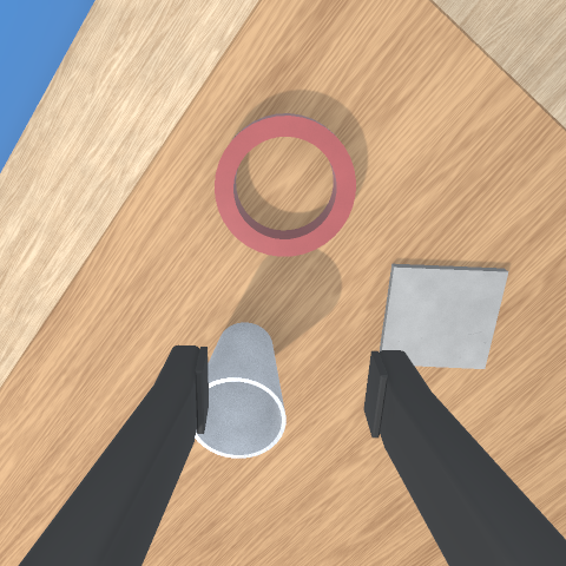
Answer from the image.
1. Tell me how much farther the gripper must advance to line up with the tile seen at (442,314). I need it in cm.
Looks like 23.7 cm.
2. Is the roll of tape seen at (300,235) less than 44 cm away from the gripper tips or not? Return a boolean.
true
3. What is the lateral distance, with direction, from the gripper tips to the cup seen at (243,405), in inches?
Should be 0.9 in to the left.
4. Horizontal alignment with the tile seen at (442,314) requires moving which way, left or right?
Should be right.
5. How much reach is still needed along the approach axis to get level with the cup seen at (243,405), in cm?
The cup seen at (243,405) is 20.0 cm ahead.
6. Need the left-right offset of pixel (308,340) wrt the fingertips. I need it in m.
Roughly 0.032 m to the right for pixel (308,340).
